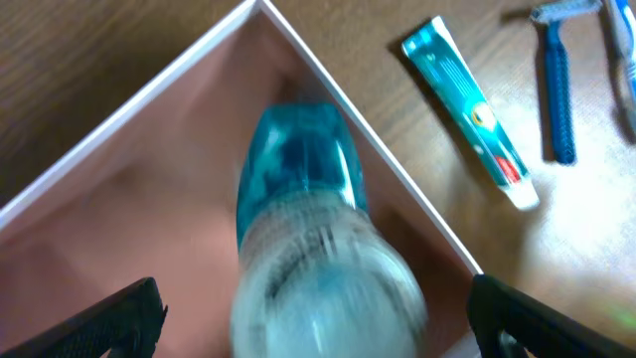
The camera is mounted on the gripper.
To bring the toothpaste tube and the gripper together by moving only the gripper, which way should it go in the camera view: left or right?
Answer: right
To fix the centring error on the toothpaste tube, should the camera be rotated right or left?
Answer: right
